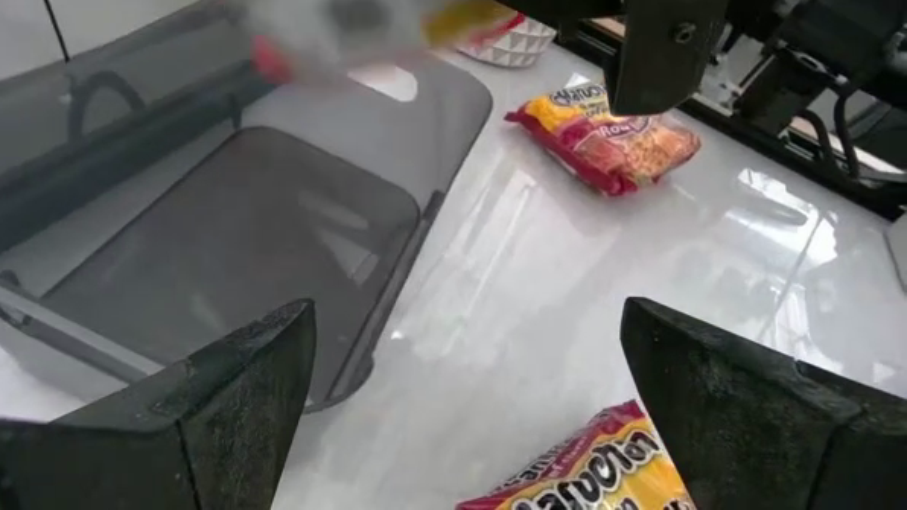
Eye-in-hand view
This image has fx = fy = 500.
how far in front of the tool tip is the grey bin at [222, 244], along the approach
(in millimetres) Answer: I'd say 124 mm.
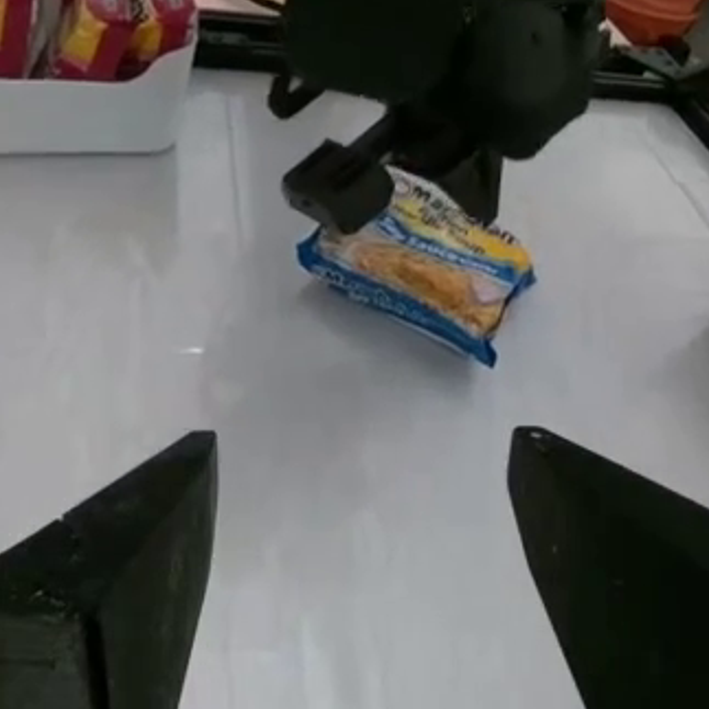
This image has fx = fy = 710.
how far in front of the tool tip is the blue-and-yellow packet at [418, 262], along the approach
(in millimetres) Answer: I'd say 302 mm.
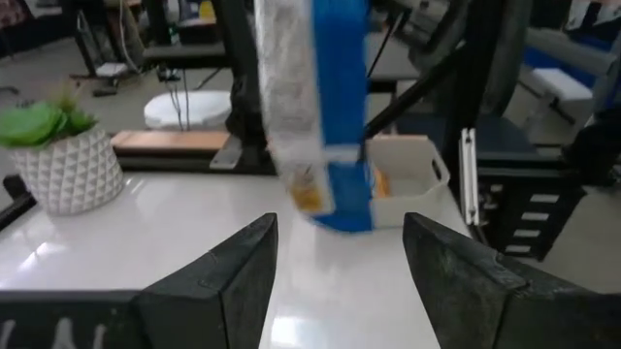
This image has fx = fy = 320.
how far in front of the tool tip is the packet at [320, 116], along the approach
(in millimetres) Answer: I'd say 22 mm.
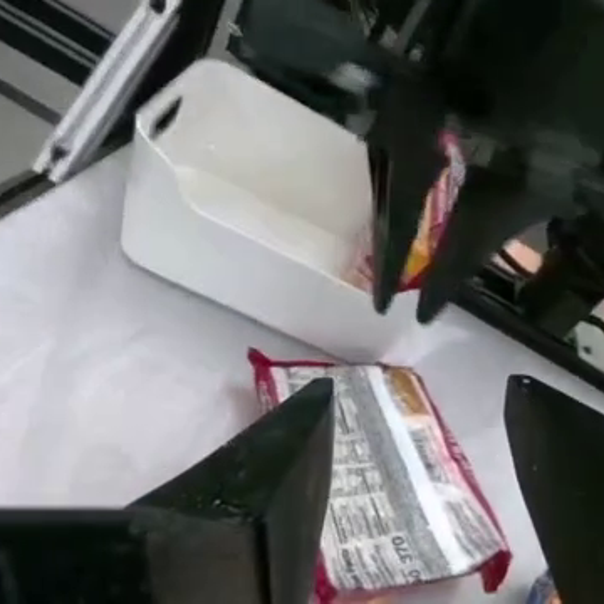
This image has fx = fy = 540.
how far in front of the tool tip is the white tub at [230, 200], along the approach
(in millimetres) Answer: I'd say 301 mm.
